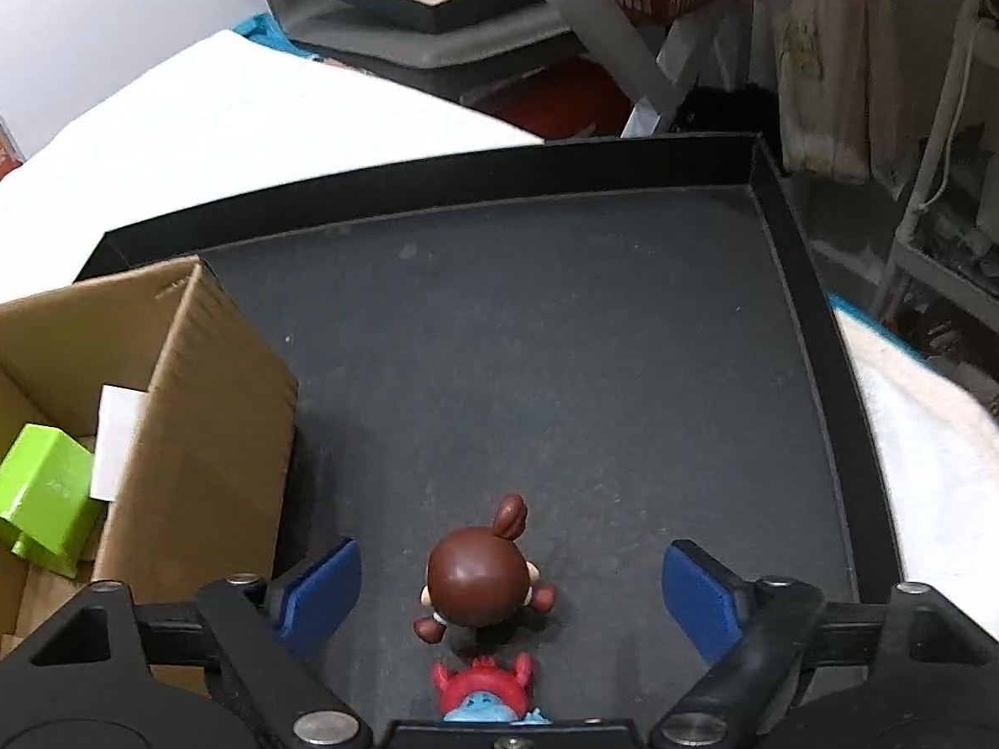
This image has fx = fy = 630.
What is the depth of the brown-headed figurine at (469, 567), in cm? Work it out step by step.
True size ≈ 3.2 cm
Opposite edges: (457, 530), (490, 625)
Size in pixels = √((490 − 457)² + (625 − 530)²) = 101 px
Depth = focal length × true size / size in pixels = 630 × 3.2 / 101 = 20.0 cm
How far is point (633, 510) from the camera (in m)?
0.229
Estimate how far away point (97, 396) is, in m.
0.255
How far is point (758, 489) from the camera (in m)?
0.225
